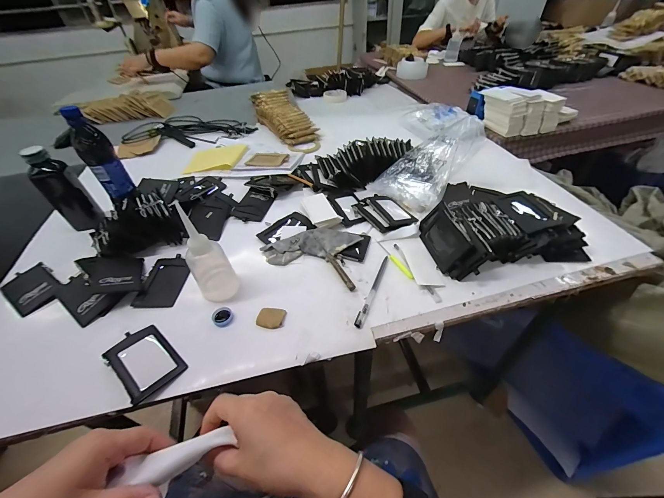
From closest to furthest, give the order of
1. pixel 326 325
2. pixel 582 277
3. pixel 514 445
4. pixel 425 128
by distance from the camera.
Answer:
pixel 326 325 < pixel 582 277 < pixel 425 128 < pixel 514 445

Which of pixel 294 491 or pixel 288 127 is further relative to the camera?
pixel 288 127

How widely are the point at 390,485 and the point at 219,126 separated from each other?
44.15 inches

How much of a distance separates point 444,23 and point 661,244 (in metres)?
1.80

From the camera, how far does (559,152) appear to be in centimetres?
93.3

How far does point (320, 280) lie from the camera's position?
509mm

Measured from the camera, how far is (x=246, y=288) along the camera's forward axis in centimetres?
51.6

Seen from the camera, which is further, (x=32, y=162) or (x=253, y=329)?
(x=32, y=162)

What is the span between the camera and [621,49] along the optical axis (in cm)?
135.0

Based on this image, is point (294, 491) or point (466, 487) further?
point (466, 487)

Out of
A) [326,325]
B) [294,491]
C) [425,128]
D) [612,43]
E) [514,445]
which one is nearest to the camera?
[294,491]

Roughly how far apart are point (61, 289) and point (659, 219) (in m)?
1.29

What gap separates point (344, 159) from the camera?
718 millimetres

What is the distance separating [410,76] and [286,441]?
1578 millimetres

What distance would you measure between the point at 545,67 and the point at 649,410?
1.25 m

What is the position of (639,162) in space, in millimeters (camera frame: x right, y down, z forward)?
(1646, -463, 1542)

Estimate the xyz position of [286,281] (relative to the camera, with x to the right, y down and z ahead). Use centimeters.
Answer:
(-8.2, 5.8, 52.1)

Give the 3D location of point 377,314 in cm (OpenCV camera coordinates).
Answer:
(7.2, 10.4, 46.0)

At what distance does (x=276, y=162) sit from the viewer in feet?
2.65

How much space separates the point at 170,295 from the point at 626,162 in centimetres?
225.1

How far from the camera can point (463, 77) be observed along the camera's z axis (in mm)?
1373

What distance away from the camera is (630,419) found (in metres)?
0.93

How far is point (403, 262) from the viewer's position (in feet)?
1.75
